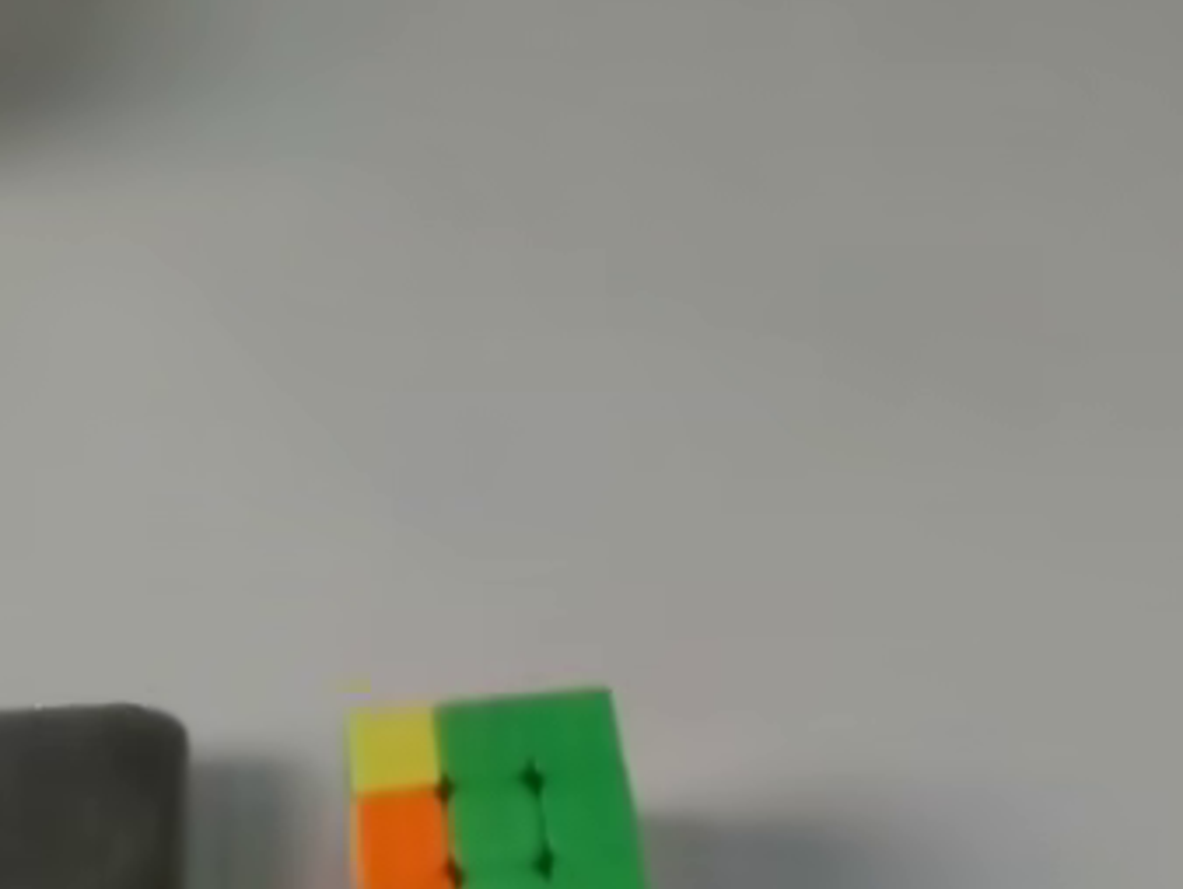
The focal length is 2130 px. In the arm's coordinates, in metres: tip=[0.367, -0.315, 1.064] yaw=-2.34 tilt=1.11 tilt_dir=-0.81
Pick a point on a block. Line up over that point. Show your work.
Block: at (47, 855)
Going straight down, the gripper lands: below the picture
Gap right in the picture: about -0.077 m
Gap up in the picture: about 0.119 m
Picture right, in the arm's axes = (cos(yaw), sin(yaw)) = (cos(-2.34), sin(-2.34)) = (-0.696, -0.718)
Picture up, in the arm's axes = (-sin(yaw), cos(yaw)) = (0.718, -0.696)
Move = gap right * picture right + gap up * picture up = -0.077 * (-0.696, -0.718) + 0.119 * (0.718, -0.696) = (0.139, -0.028) m
Goal = tip + move = (0.367, -0.315) + (0.139, -0.028) = (0.506, -0.343) m
Length of the move = sqrt(0.139^2 + (-0.028)^2) = 0.142 m
Already lined up (within 0.02 m)? 0.142 >= 0.02, so no
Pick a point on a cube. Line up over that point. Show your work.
Cube: at (495, 855)
Going straight down, the gripper lands: below the picture
Gap right in the picture: about 0.007 m
Gap up in the picture: about 0.101 m
Picture right, in the arm's axes = (cos(yaw), sin(yaw)) = (cos(-2.34), sin(-2.34)) = (-0.696, -0.718)
Picture up, in the arm's axes = (-sin(yaw), cos(yaw)) = (0.718, -0.696)
Move = gap right * picture right + gap up * picture up = 0.007 * (-0.696, -0.718) + 0.101 * (0.718, -0.696) = (0.068, -0.075) m
Goal = tip + move = (0.367, -0.315) + (0.068, -0.075) = (0.435, -0.390) m
Length of the move = sqrt(0.068^2 + (-0.075)^2) = 0.101 m
Already lined up (within 0.02 m)? 0.101 >= 0.02, so no
